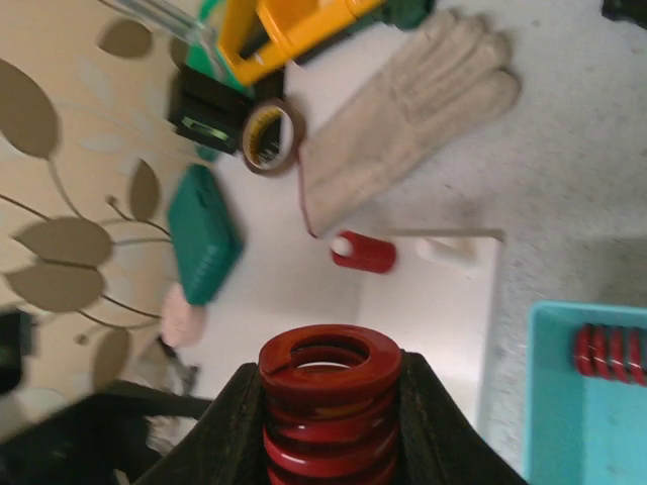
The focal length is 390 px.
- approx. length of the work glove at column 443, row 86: 23.4 cm
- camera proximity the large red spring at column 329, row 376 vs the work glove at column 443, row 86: The large red spring
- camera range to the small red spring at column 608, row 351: 20.0 cm
